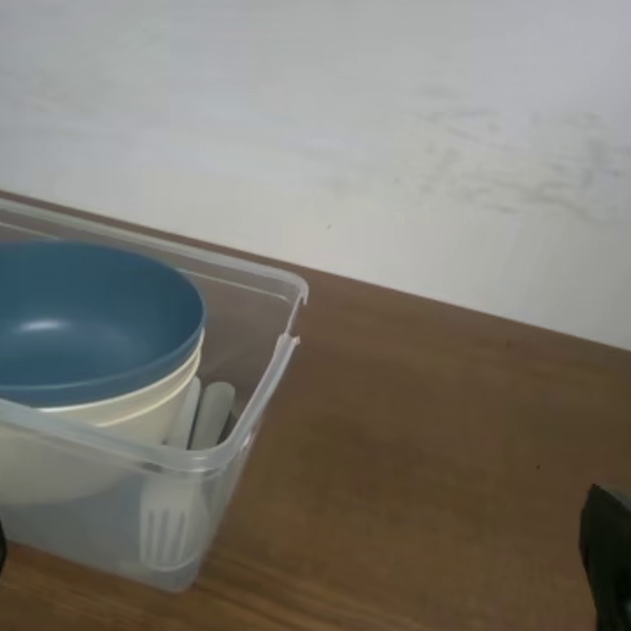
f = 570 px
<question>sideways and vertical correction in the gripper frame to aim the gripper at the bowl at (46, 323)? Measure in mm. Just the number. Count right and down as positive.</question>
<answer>-153, 89</answer>
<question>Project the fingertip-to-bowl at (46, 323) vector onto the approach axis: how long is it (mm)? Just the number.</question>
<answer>263</answer>
